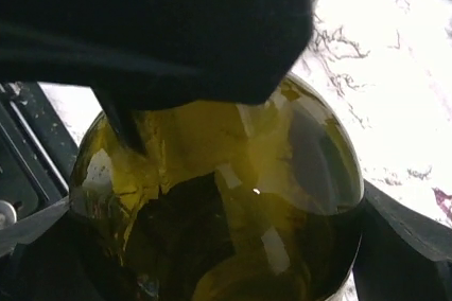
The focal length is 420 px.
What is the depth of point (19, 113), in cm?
32.3
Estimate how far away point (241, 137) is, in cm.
8.4
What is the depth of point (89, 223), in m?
0.096
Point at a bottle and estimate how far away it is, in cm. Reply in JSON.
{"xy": [215, 233], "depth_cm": 8.6}
